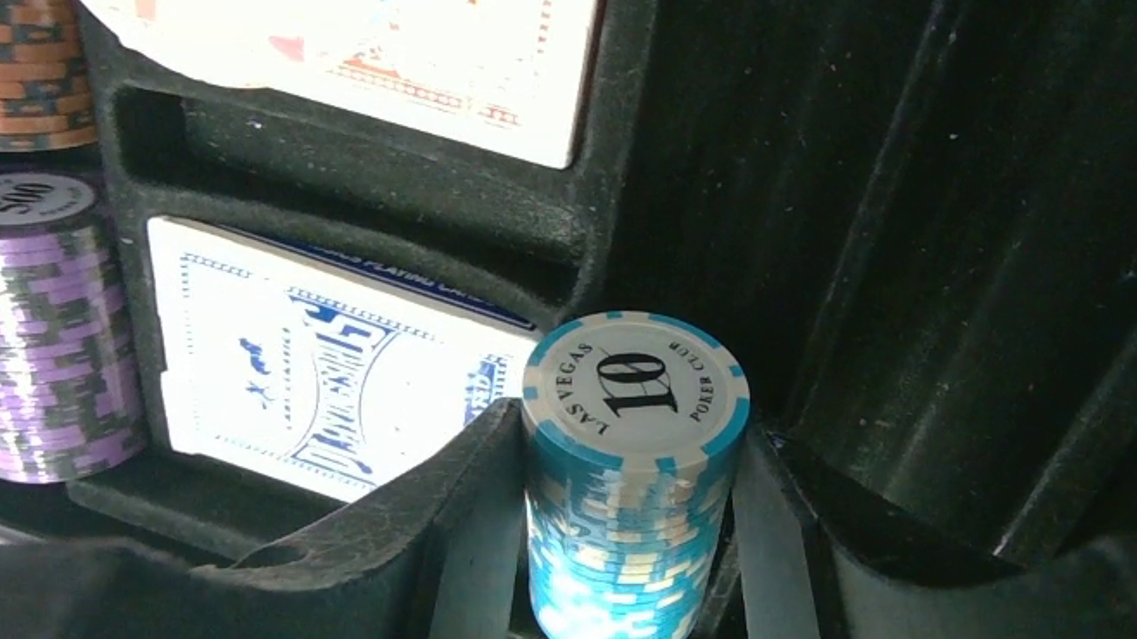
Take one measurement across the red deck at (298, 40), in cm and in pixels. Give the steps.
Physical span ≈ 8.3 cm
Opposite edges: (118, 40), (590, 40)
Apparent span = 590 - 118 = 472 px
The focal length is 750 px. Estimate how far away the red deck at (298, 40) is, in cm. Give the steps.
Distance = focal length * physical span / apparent span = 750 * 8.3 / 472 = 13.2 cm
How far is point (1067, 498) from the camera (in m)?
0.13
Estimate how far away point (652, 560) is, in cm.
13.4
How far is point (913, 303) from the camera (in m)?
0.14
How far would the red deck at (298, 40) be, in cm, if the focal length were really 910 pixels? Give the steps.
Distance = focal length * physical span / apparent span = 910 * 8.3 / 472 = 16.0 cm
